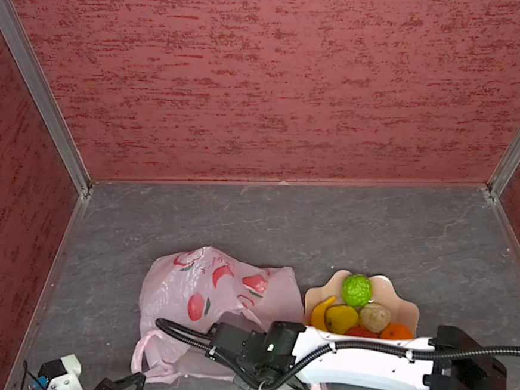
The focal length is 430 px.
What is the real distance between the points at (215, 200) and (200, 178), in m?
0.102
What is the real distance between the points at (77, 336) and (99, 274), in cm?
15.9
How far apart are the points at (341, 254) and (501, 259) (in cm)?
40.3
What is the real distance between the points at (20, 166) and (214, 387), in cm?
65.1
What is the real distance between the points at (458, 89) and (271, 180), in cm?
54.2
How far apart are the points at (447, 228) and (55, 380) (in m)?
0.963
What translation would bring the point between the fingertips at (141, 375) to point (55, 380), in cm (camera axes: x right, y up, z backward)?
-9.2, 2.5, 8.9
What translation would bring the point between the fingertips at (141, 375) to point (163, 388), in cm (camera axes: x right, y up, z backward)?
-1.1, -9.1, -18.7
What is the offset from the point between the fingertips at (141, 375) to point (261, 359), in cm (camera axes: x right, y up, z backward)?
19.4, 5.8, 10.3
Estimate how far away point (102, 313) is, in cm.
98.4
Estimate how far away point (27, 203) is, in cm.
99.7
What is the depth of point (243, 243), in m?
1.117
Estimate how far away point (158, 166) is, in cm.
122.6
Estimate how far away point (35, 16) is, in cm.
90.4
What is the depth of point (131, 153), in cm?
119.1
